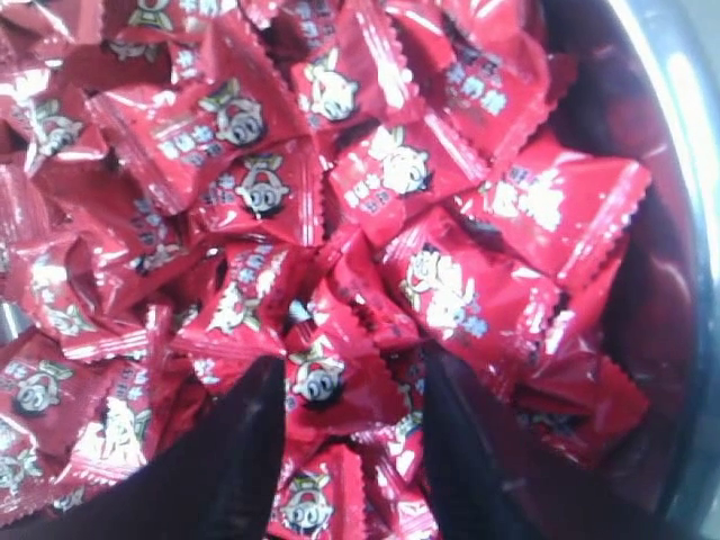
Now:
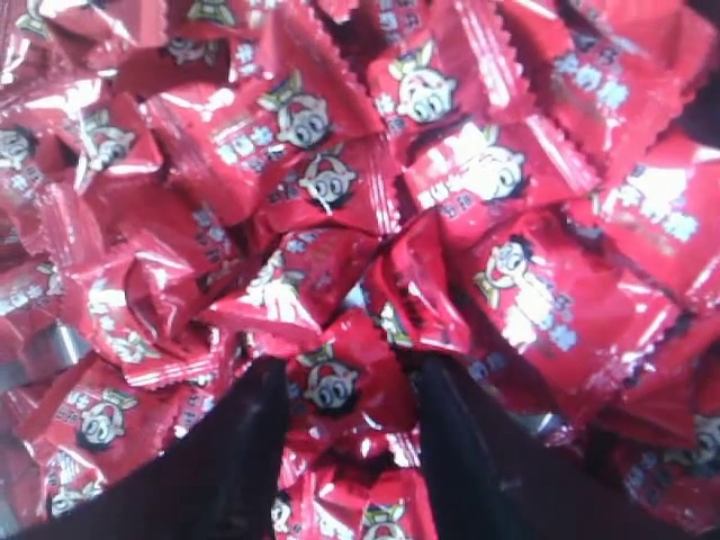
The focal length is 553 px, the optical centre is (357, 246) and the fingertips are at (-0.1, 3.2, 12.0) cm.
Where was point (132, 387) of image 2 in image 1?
[68, 360]
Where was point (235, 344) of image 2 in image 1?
[169, 322]
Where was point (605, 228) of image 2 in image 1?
[493, 222]
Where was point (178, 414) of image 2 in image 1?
[111, 386]
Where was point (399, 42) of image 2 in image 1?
[317, 49]
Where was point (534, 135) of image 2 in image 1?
[435, 134]
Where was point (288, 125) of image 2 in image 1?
[226, 125]
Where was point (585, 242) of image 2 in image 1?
[480, 238]
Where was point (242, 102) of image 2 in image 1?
[184, 104]
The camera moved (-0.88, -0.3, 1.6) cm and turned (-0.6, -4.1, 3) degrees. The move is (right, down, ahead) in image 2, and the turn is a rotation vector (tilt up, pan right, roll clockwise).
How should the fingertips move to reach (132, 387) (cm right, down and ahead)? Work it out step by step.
Match in image 1: (68, 360)
Lens distortion: small
Without the rotation = (68, 360) rotated by (0.6, 4.1, -3) degrees = (123, 364)
Shift in y = 364 - 387 = -23 px
Pixels from centre = 364 - 246 = 118 px
Depth = (focal length * move down - pixels from centre * move ahead) / shift = (553 * (-0.3) - 118 * 1.6) / (-23) = (-165.9 - 188.8) / (-23) = -354.7 / (-23) = 15.4 cm
Right of the camera = (x - centre x) * depth / focal length = (132 - 357) * 15.4 / 553 = -6.3 cm
Down from the camera = (y - centre y) * depth / focal length = (387 - 246) * 15.4 / 553 = 3.9 cm
Offset = (right, down, depth) - fingertips = (-6.3, 3.9, 15.4) - (-0.1, 3.2, 12.0) = (-6.2, 0.7, 3.4) cm
Would the fingertips close on that exact spot? no
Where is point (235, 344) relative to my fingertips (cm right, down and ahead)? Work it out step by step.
Match in image 1: (169, 322)
Lens distortion: small
Without the rotation = (169, 322) rotated by (0.6, 4.1, -3) degrees = (216, 323)
Shift in y = 323 - 344 = -21 px
Pixels from centre = 323 - 246 = 77 px
Depth = (focal length * move down - pixels from centre * move ahead) / shift = (553 * (-0.3) - 77 * 1.6) / (-21) = (-165.9 - 123.2) / (-21) = -289.1 / (-21) = 13.8 cm
Right of the camera = (x - centre x) * depth / focal length = (235 - 357) * 13.8 / 553 = -3.0 cm
Down from the camera = (y - centre y) * depth / focal length = (344 - 246) * 13.8 / 553 = 2.4 cm
Offset = (right, down, depth) - fingertips = (-3.0, 2.4, 13.8) - (-0.1, 3.2, 12.0) = (-2.9, -0.8, 1.8) cm
Would the fingertips close on that exact spot? no
